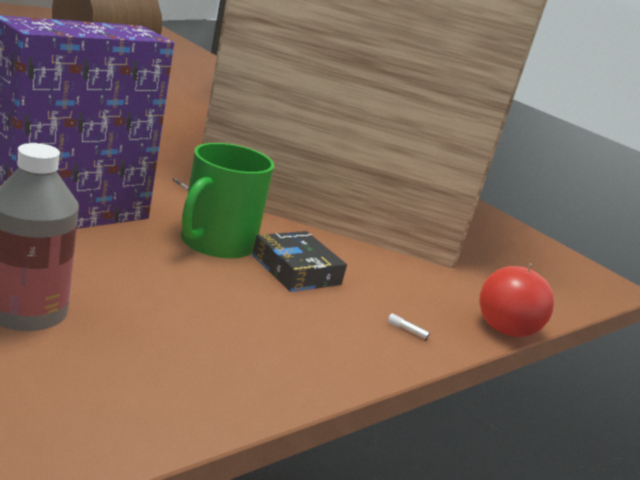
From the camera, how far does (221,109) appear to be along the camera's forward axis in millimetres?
902

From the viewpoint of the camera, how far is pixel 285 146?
90.3 cm

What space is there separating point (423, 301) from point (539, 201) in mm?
2701

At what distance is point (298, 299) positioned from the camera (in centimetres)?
75.6

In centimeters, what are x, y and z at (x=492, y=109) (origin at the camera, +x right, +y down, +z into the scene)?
(19.8, -15.0, 83.5)

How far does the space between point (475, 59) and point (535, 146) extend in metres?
3.71

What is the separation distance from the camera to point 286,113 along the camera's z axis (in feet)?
2.91

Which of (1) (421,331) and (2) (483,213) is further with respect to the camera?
(2) (483,213)

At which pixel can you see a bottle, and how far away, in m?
[36,242], 0.570 m

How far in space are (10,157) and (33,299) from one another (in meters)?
0.18

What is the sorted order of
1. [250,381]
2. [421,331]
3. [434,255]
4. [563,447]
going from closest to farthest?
[250,381], [421,331], [434,255], [563,447]

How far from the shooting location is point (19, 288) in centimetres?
58.4

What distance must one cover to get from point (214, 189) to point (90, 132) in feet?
0.45

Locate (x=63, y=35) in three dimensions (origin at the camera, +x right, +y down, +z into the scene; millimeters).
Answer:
(-238, -190, 676)

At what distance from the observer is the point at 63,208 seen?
0.58 meters

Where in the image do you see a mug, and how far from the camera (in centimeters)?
(225, 200), 77.1 centimeters

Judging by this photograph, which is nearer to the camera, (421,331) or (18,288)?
(18,288)

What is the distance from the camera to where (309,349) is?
2.216ft

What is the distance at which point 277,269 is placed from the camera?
2.561ft
